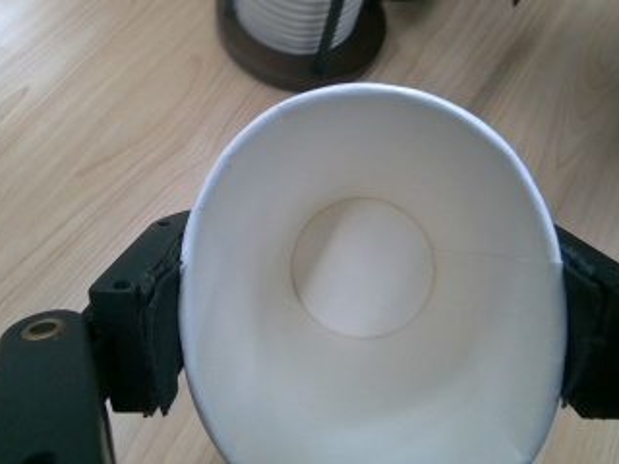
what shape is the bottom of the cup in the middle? round, like a circle
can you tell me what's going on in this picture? an empty white paper cup is held between two black gripper fingers above a light wooden table, with a dark round-based holder containing something white and ridged behind it.
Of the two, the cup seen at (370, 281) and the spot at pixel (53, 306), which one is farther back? the spot at pixel (53, 306)
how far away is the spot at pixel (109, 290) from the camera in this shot 66 mm
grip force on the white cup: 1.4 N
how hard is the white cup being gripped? 1.4 N
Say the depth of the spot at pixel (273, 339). 109 mm
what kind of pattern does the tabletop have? light wood grain
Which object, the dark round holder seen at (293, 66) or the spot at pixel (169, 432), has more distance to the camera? the dark round holder seen at (293, 66)
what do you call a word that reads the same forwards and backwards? it's called a palindrome.
